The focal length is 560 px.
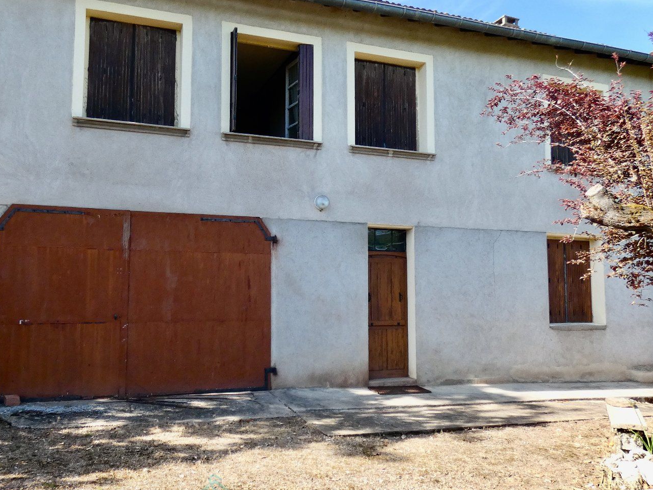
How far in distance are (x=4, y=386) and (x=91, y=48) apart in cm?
436

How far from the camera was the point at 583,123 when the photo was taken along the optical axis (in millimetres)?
5038

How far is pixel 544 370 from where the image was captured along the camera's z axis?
9.11 metres

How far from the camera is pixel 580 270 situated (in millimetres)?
9929

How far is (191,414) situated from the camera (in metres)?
6.13

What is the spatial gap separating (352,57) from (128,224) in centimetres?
409

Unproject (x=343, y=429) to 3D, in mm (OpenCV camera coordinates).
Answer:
(166, 1879, 5729)

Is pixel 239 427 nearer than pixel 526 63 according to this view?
Yes

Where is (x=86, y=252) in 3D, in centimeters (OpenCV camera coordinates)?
(-297, 9, 670)

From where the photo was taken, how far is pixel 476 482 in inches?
173

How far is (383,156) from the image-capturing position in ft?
27.6

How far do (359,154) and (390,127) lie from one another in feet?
2.81

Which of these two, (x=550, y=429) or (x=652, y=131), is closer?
(x=652, y=131)

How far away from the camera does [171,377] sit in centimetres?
700

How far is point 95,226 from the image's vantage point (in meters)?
6.76

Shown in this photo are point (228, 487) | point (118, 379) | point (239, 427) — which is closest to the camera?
point (228, 487)

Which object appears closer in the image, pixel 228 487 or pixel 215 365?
pixel 228 487

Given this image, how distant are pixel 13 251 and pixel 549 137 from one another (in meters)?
6.06

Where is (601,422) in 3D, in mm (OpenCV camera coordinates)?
(3087, 1997, 6571)

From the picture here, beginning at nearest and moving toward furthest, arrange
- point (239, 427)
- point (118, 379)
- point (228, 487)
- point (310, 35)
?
point (228, 487) < point (239, 427) < point (118, 379) < point (310, 35)

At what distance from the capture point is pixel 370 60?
8.76m

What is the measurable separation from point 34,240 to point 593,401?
7.49 metres

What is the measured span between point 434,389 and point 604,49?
20.4 ft
